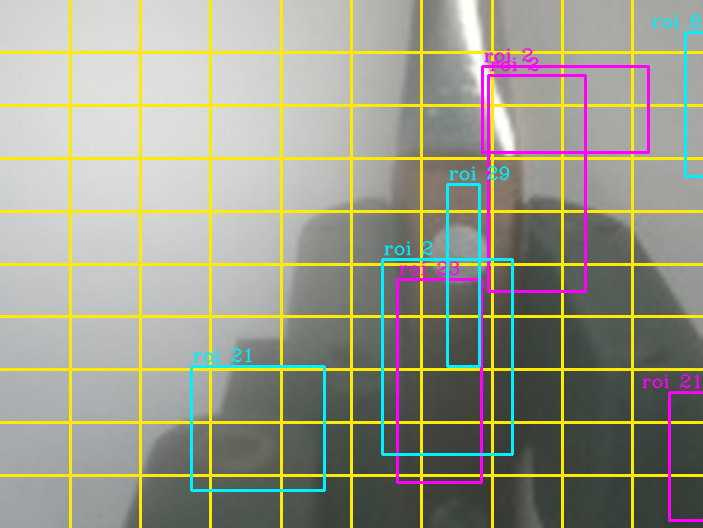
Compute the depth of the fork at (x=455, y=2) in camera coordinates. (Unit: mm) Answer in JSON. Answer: {"value_mm": 93}
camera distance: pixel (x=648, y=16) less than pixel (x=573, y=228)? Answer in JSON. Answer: {"value": false}
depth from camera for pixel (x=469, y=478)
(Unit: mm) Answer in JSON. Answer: {"value_mm": 87}
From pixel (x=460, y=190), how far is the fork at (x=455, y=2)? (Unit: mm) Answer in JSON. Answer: {"value_mm": 18}
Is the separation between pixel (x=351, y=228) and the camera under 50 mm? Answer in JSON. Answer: {"value": false}
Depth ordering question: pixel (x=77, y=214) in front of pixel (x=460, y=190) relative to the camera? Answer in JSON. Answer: {"value": false}
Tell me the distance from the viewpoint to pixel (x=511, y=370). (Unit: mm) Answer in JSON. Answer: {"value_mm": 88}
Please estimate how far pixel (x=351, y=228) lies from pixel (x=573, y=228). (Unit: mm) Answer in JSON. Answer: {"value_mm": 20}
